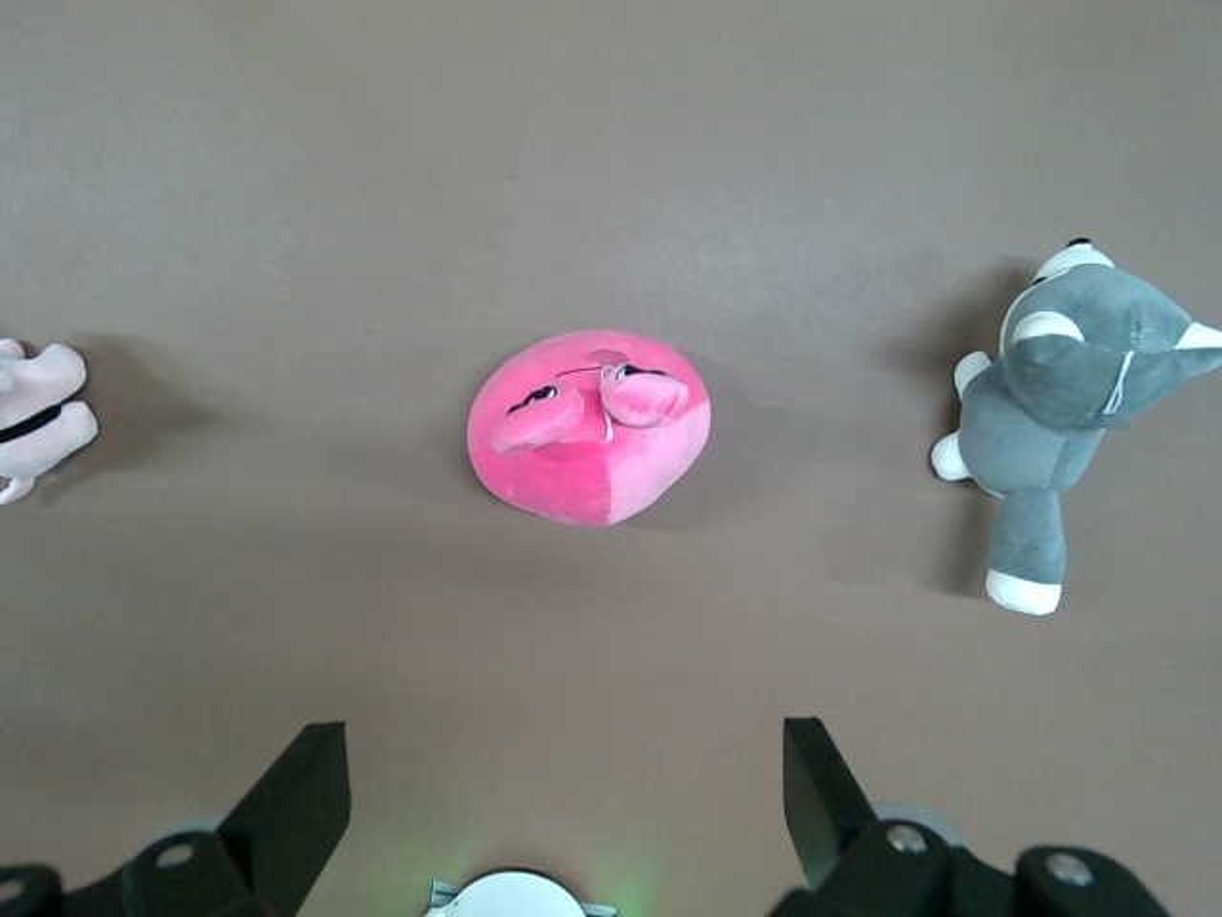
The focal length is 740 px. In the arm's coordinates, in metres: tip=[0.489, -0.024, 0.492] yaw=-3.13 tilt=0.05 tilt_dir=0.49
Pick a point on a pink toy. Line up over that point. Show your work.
Pink toy: at (587, 425)
Where the gripper would land: (619, 475)
Error right in the picture: about -0.020 m
Error up in the picture: about 0.037 m
Picture right, in the arm's axes = (cos(yaw), sin(yaw)) = (cos(-3.13), sin(-3.13)) = (-1.000, -0.012)
Picture up, in the arm's axes = (-sin(yaw), cos(yaw)) = (0.012, -1.000)
Move = error right * picture right + error up * picture up = -0.020 * (-1.000, -0.012) + 0.037 * (0.012, -1.000) = (0.020, -0.037) m
Target = tip + move = (0.489, -0.024) + (0.020, -0.037) = (0.509, -0.061) m
Distance to move = sqrt(0.020^2 + (-0.037)^2) = 0.042 m
Already lined up (within 0.02 m)? 0.042 >= 0.02, so no
